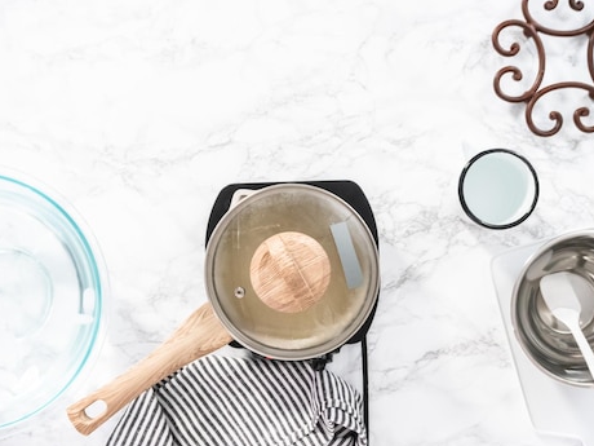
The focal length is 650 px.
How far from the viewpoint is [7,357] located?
2.78ft

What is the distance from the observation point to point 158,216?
890 mm

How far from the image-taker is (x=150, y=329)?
89cm

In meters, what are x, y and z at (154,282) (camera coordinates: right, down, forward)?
(-0.19, 0.08, 0.89)

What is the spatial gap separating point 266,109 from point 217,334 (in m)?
0.33

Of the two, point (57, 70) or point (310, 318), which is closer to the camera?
point (310, 318)

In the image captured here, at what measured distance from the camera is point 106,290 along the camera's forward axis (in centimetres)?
84

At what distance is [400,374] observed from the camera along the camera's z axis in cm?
89

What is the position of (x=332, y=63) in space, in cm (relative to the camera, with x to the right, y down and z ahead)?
(5, -22, 89)

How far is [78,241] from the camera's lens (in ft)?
2.75

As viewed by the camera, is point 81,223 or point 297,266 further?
point 81,223

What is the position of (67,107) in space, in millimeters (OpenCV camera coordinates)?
(-310, -155, 893)

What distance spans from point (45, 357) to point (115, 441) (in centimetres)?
14

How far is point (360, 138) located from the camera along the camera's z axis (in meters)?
0.89

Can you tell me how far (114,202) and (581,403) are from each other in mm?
684

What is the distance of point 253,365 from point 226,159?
0.28 m

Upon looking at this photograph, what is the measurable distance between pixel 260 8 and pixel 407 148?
275mm

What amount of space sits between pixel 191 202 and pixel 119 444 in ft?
1.07

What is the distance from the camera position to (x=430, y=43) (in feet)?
2.92

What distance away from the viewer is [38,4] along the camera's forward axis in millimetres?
895

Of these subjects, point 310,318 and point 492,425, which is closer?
point 310,318
